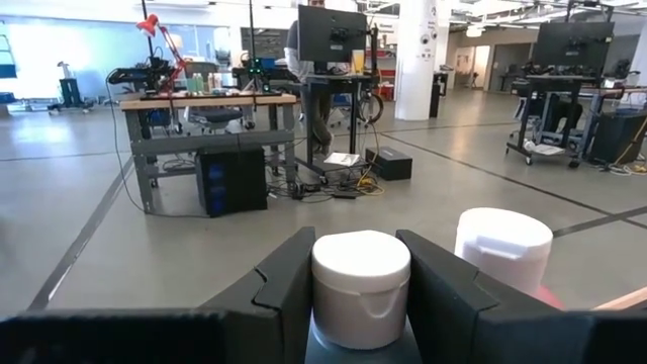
From where this photo was taken, how far away is the spot at (399,99)? Roughly is fine. Answer: 5.7 metres
Work out how far the spot at (194,178) is from the camera's viewpoint. Roughly is fine. Answer: 3.1 metres
What is the depth value of the spot at (77,229)? Roughly is fine. Answer: 2.2 metres
Depth estimate for the spot at (294,245), please. Roughly is fine. Answer: 0.1 metres
Estimate, in the real 3D scene, the distance from the white cap at (362,283) to the spot at (194,178). Roughly is fine. Answer: 3.3 metres
Camera-wise, the spot at (358,244) or the spot at (405,99), which is closer? Answer: The spot at (358,244)
Find the distance between the spot at (490,104) and the camera. Roughly is fine. Answer: 6.0 metres
